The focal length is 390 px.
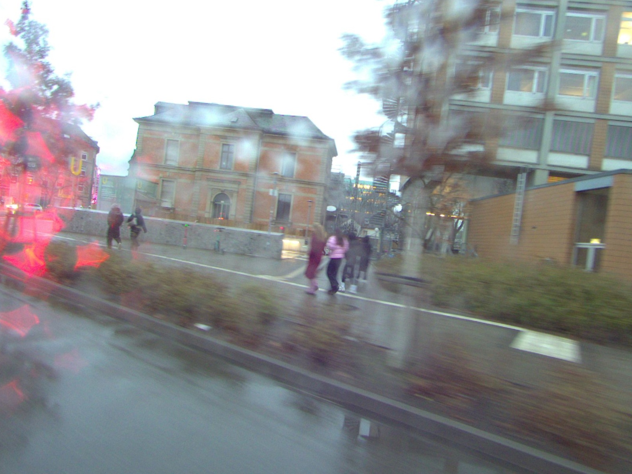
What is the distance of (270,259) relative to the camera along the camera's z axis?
19779 millimetres

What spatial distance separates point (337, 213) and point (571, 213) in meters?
43.3

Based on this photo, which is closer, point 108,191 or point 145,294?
point 145,294

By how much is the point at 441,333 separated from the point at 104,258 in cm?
698

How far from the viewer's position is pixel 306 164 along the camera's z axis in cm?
3929

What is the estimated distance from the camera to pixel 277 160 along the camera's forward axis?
130 ft

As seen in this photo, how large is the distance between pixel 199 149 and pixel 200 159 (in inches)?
38.8

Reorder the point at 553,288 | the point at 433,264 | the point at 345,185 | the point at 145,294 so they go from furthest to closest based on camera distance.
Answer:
1. the point at 345,185
2. the point at 433,264
3. the point at 553,288
4. the point at 145,294

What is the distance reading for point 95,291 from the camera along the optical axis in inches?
290

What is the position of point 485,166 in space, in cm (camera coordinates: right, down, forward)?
(205, -82, 469)

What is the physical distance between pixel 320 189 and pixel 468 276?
29.8 m

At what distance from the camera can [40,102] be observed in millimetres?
11296

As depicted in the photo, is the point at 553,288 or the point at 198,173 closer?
the point at 553,288

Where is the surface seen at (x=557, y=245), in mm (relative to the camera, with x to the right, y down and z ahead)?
(10860, 360, 17196)

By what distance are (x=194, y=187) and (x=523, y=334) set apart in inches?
1468

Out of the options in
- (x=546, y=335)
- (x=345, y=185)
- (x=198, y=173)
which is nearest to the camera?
(x=546, y=335)

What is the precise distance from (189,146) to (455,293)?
36.3 meters

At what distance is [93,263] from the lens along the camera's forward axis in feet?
26.4

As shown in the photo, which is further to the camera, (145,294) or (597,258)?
(597,258)

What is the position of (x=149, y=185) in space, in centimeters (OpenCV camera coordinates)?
(-1385, -407, 3295)

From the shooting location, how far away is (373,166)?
480cm

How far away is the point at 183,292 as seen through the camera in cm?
586

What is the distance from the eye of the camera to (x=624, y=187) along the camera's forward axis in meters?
13.9
